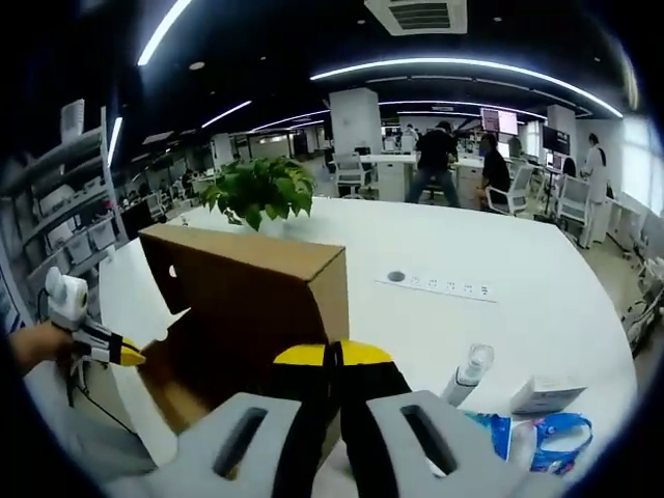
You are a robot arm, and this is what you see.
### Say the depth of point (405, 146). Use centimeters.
Around 477.4 centimeters.

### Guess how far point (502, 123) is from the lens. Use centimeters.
Around 198.3 centimeters.

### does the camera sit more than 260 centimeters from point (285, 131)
Yes.

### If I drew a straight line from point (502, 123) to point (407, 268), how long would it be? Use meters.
Around 3.145 meters.

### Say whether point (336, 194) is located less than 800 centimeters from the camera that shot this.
Yes.

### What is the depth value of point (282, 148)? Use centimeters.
Around 569.3 centimeters.

